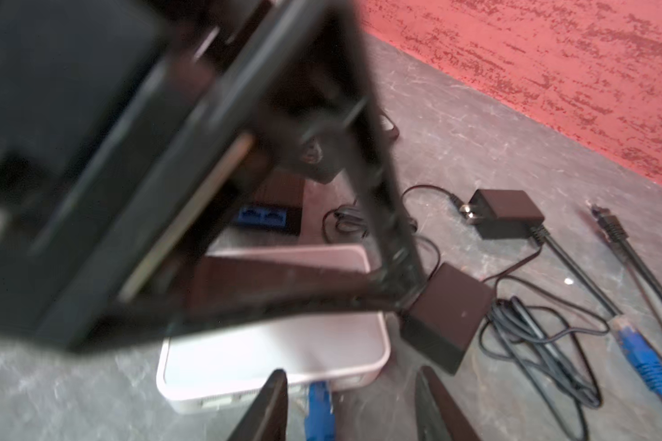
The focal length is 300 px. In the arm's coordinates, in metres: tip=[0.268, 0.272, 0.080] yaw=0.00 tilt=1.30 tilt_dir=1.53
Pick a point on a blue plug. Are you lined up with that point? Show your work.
Blue plug: pixel (321, 417)
Spot straight below the gripper: (324, 431)
Offset right in the image: about -0.002 m
Offset up in the image: about 0.005 m
Image right, in the arm's axes = (cos(yaw), sin(yaw)) = (cos(0.00), sin(0.00)) = (1.000, 0.000)
Image up, in the arm's axes = (-sin(yaw), cos(yaw)) = (0.000, 1.000)
Move = offset right * image right + offset up * image up = -0.002 * (1.000, 0.000) + 0.005 * (0.000, 1.000) = (-0.002, 0.005) m
Target = tip + move = (0.268, 0.272) + (-0.002, 0.005) = (0.266, 0.277) m
Length of the move = sqrt((-0.002)^2 + 0.005^2) = 0.005 m
Lined up (within 0.02 m)? 0.005 < 0.02, so yes
